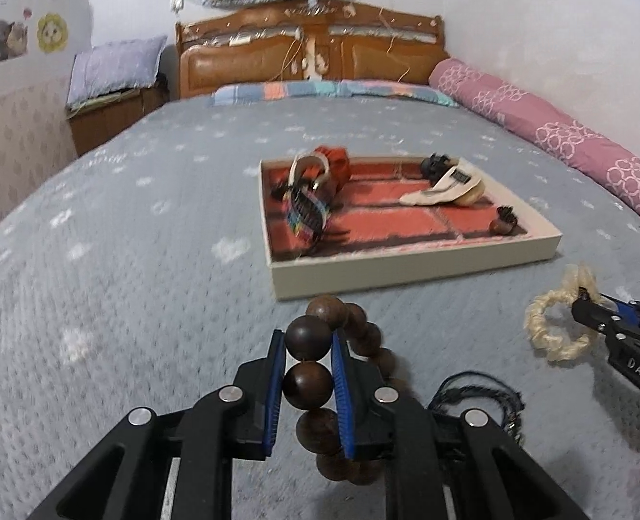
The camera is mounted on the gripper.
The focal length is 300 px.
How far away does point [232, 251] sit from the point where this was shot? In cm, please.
28.3 cm
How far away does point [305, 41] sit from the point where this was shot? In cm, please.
147.1 cm
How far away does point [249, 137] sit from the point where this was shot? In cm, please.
66.0 cm
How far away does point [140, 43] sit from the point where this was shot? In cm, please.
122.9 cm
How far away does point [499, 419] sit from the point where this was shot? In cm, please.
14.6 cm
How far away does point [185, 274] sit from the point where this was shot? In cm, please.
25.2 cm
